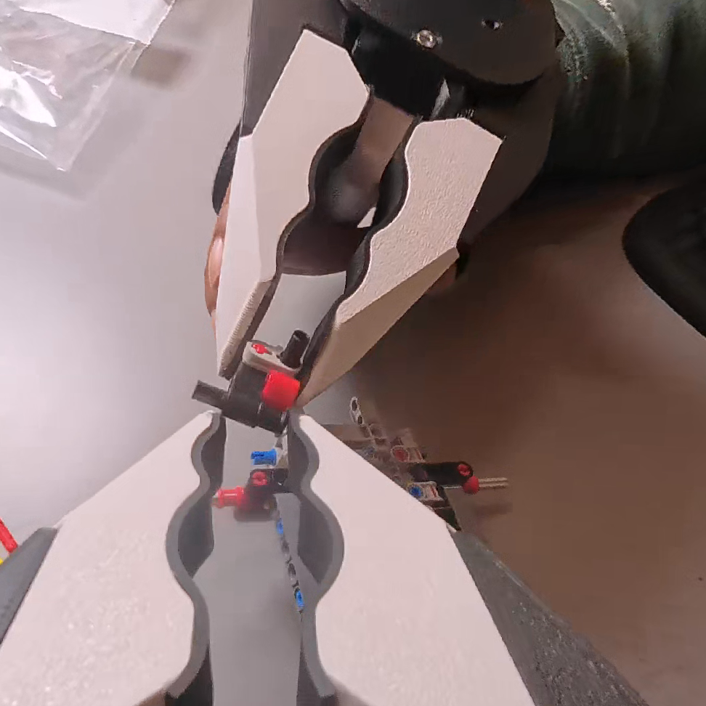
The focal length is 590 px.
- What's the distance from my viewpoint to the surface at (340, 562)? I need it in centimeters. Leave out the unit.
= 8.6
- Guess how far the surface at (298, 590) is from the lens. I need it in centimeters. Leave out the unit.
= 20.0
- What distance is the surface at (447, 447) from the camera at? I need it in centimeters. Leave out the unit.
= 27.1
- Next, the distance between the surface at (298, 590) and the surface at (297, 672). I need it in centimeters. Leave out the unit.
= 2.9
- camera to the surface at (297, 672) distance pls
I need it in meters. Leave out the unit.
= 0.192
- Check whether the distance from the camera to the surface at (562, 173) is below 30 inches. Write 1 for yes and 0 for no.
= 1
